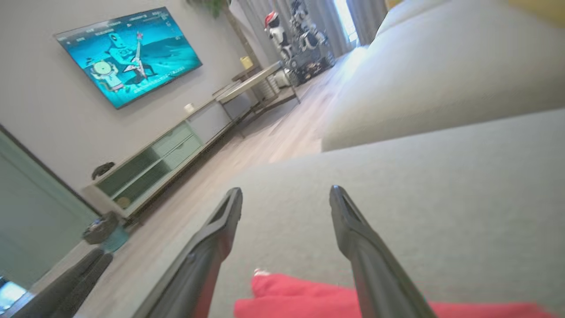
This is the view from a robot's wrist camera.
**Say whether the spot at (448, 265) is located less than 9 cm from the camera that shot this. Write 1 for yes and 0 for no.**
0

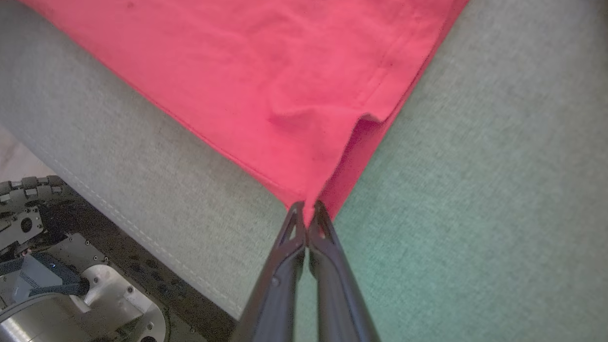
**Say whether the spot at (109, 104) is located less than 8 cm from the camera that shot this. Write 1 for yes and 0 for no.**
0

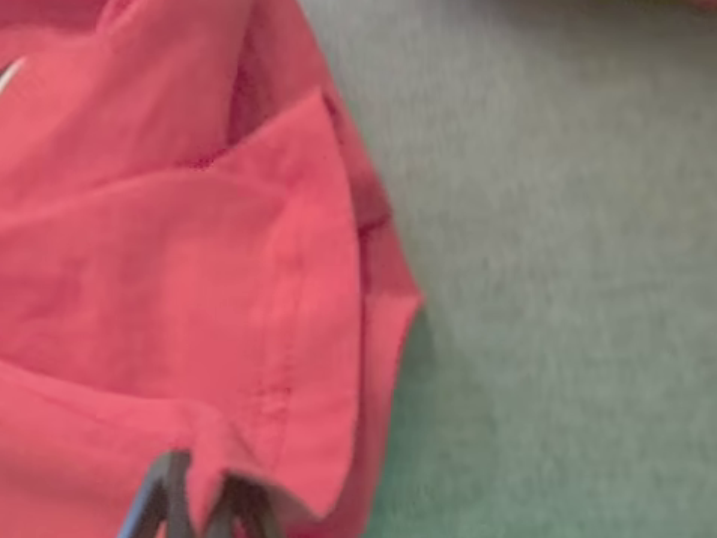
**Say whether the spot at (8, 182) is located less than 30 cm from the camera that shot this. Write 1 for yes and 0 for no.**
1

